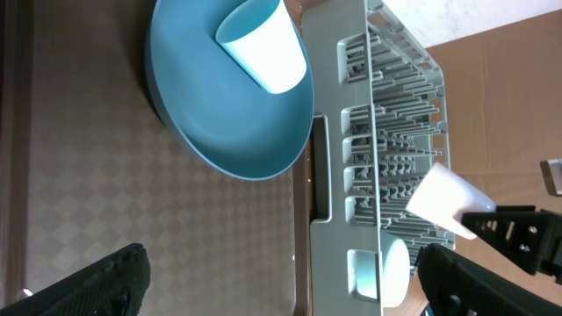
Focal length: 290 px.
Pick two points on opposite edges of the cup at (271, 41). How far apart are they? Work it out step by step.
Real size ≈ 6.8 cm
Endpoints: (243, 68), (291, 22)
Size in pixels = sqrt((291 - 243)^2 + (68 - 22)^2) = 66 px
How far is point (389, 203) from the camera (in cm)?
59.6
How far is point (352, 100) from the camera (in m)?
0.378
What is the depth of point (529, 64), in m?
0.752
